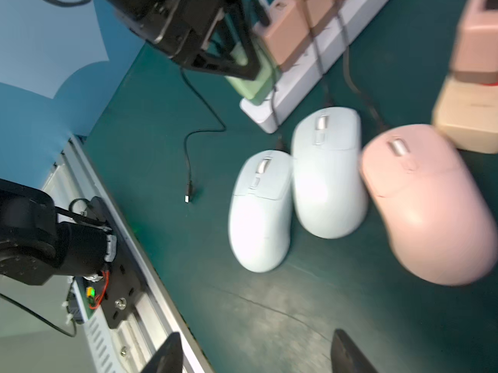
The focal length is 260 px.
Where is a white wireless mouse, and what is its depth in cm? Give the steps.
Position in the image: (260, 214)
Endpoints: (256, 272), (264, 151)
Apparent span = sqrt((264 - 256)^2 + (272 - 151)^2) = 121 px
Actual span ≈ 11.1 cm
Depth = focal length * actual span / apparent span = 260 * 11.1 / 121 = 23.9 cm
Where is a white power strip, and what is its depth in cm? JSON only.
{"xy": [362, 6], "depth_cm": 24.6}
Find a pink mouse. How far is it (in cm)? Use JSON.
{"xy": [423, 188], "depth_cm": 17.3}
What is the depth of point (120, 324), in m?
0.318
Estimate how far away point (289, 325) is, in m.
0.223
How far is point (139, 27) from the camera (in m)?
0.169
